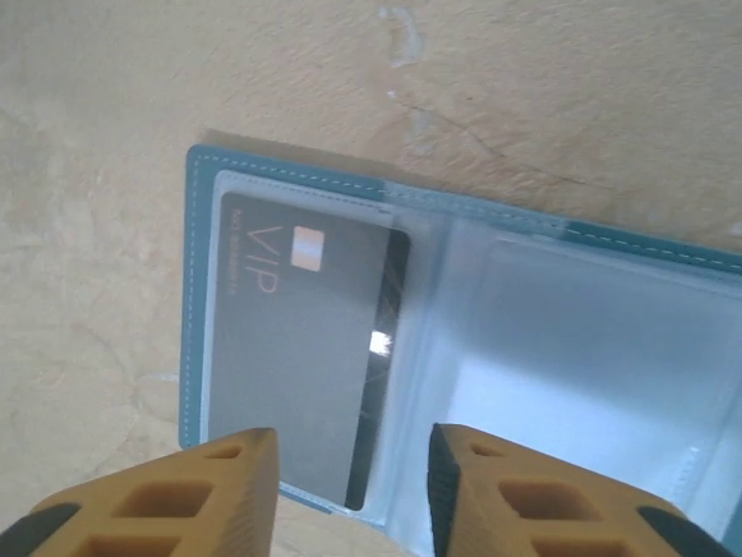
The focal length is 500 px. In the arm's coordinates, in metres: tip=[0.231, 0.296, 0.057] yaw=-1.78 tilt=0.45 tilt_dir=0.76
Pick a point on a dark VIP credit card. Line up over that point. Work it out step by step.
Dark VIP credit card: at (309, 280)
Spot straight below the gripper: (414, 367)
Gap right in the picture: about -0.030 m
Gap up in the picture: about 0.020 m
Picture right, in the arm's axes = (cos(yaw), sin(yaw)) = (cos(-1.78), sin(-1.78)) = (-0.208, -0.978)
Picture up, in the arm's axes = (-sin(yaw), cos(yaw)) = (0.978, -0.208)
Move = gap right * picture right + gap up * picture up = -0.030 * (-0.208, -0.978) + 0.020 * (0.978, -0.208) = (0.026, 0.025) m
Target = tip + move = (0.231, 0.296) + (0.026, 0.025) = (0.257, 0.321) m
Length of the move = sqrt(0.026^2 + 0.025^2) = 0.036 m
Already lined up (within 0.02 m)? 0.036 >= 0.02, so no
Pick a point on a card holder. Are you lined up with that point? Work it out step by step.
Card holder: at (599, 346)
Spot straight below the gripper: (414, 367)
Gap right in the picture: about 0.042 m
Gap up in the picture: about 0.012 m
Picture right, in the arm's axes = (cos(yaw), sin(yaw)) = (cos(-1.78), sin(-1.78)) = (-0.208, -0.978)
Picture up, in the arm's axes = (-sin(yaw), cos(yaw)) = (0.978, -0.208)
Move = gap right * picture right + gap up * picture up = 0.042 * (-0.208, -0.978) + 0.012 * (0.978, -0.208) = (0.003, -0.044) m
Target = tip + move = (0.231, 0.296) + (0.003, -0.044) = (0.234, 0.252) m
Length of the move = sqrt(0.003^2 + (-0.044)^2) = 0.044 m
Lined up (within 0.02 m)? 0.044 >= 0.02, so no
